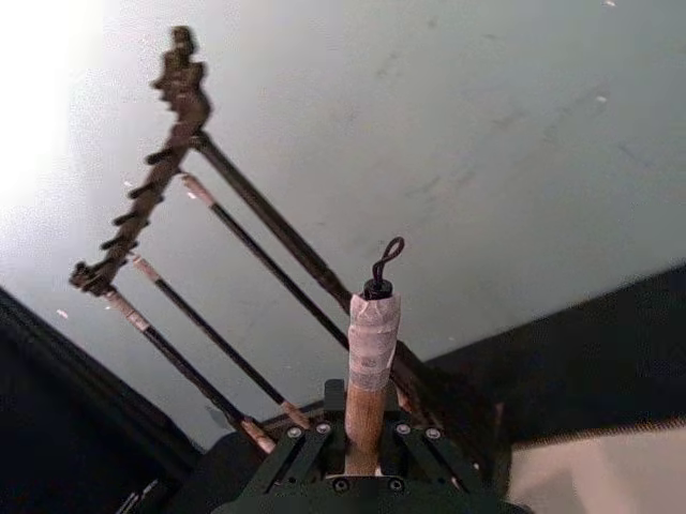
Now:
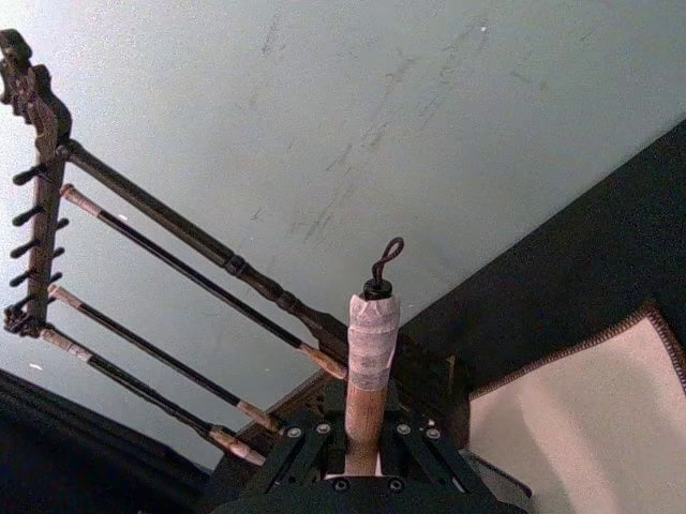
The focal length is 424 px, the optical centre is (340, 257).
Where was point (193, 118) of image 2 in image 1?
[290, 120]
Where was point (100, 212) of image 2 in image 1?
[214, 203]
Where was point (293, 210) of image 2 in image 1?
[362, 225]
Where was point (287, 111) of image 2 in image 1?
[384, 134]
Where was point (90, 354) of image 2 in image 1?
[147, 325]
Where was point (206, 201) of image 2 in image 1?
[278, 199]
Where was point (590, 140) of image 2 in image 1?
[679, 224]
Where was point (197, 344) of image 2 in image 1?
[228, 328]
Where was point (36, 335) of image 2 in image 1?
[98, 294]
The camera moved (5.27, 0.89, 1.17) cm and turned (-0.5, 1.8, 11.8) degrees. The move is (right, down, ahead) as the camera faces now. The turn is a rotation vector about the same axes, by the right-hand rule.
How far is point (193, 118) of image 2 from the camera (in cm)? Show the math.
Same point in image 1: (290, 120)
Lens distortion: small
Corrected for the turn = (290, 120) rotated by (0.5, -1.8, -11.8) degrees = (249, 130)
Shift in x = 249 - 193 = 56 px
Pixels from centre = 249 - 340 = -91 px
Depth = (focal length * move right - pixels from centre * move ahead) / shift = (424 * 5.27 - (-91) * 1.17) / 56 = (2234.48 - (-106.47)) / 56 = 2340.95 / 56 = 41.8 cm
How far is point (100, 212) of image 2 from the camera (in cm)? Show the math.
Same point in image 1: (214, 203)
Lens distortion: small
Corrected for the turn = (214, 203) rotated by (0.5, -1.8, -11.8) degrees = (190, 227)
Shift in x = 190 - 100 = 90 px
Pixels from centre = 190 - 340 = -150 px
Depth = (focal length * move right - pixels from centre * move ahead) / shift = (424 * 5.27 - (-150) * 1.17) / 90 = (2234.48 - (-175.5)) / 90 = 2409.98 / 90 = 26.8 cm
